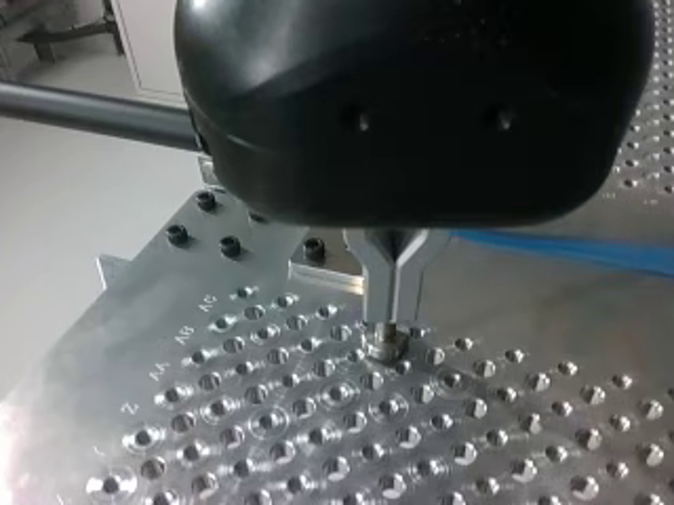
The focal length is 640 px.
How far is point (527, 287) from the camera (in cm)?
28.6
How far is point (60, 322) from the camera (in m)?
1.283
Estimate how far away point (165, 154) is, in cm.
168.9
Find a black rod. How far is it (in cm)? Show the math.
Position in the image: (150, 123)
Endpoints: (40, 121), (46, 88)
Size in the image = sqrt((46 - 40)**2 + (121 - 88)**2) = 34 px
Real size ~ 2.7 cm
Distance = focal length * real size / size in the image = 640 * 2.7 / 34 = 50.8 cm
